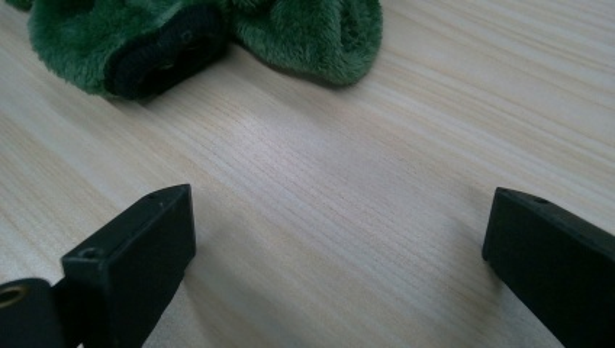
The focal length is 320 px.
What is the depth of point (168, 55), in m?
0.115
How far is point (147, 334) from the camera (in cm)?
6.3
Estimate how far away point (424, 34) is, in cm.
14.5
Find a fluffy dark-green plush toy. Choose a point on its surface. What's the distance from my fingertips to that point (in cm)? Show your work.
Where the fingertips would meet: at (331, 192), depth ≈ 11.2 cm
Fluffy dark-green plush toy: at (315, 38), depth ≈ 11.4 cm
Ahead = object depth - fingertip depth = 11.4 - 11.2 = 0.2 cm
Right of the fingertips ≈ -0.6 cm
Down from the fingertips ≈ -5.5 cm
Total distance = sqrt(ahead^2 + right^2 + down^2) = sqrt(0.2^2 + (-0.6)^2 + (-5.5)^2) = 5.5 cm
